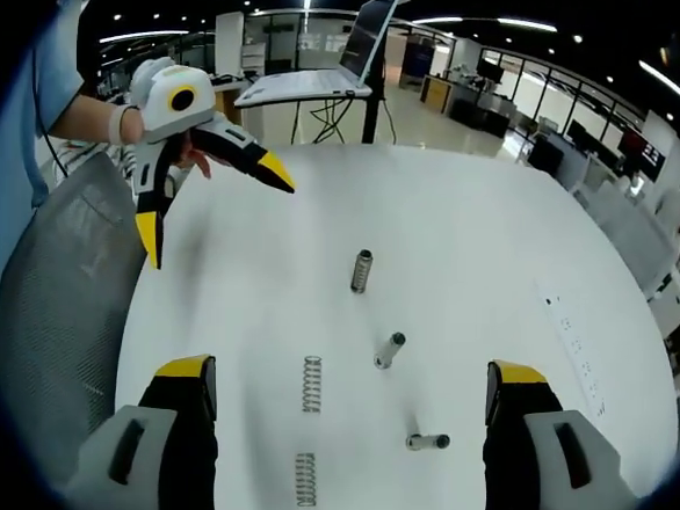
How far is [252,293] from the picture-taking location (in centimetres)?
25.8

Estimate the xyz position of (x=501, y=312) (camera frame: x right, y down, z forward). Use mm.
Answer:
(206, 73, 260)

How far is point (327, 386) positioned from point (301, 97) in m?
0.460

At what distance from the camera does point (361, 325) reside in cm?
24.3

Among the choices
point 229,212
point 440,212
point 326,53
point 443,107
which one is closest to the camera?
point 229,212

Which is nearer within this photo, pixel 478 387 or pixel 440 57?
pixel 478 387

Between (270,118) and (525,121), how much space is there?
4.799 m

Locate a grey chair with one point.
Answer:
[71,286]

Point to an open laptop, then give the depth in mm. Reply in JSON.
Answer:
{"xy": [312, 79], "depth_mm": 485}

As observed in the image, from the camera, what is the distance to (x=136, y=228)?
279 mm

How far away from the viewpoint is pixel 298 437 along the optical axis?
16.3 cm

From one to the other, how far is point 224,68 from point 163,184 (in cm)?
593.6

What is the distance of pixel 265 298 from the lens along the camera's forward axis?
0.255m

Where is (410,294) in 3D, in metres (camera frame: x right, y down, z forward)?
(0.081, 0.046, 0.272)

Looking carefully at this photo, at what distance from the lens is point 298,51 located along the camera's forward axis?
4.086m

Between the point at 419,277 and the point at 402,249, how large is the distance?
0.048 m

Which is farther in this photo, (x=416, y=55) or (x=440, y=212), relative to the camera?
(x=416, y=55)

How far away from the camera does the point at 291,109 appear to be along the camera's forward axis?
2.853 meters

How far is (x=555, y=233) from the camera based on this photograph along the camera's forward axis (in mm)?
400

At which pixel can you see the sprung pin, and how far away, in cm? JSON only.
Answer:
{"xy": [362, 270], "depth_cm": 23.9}
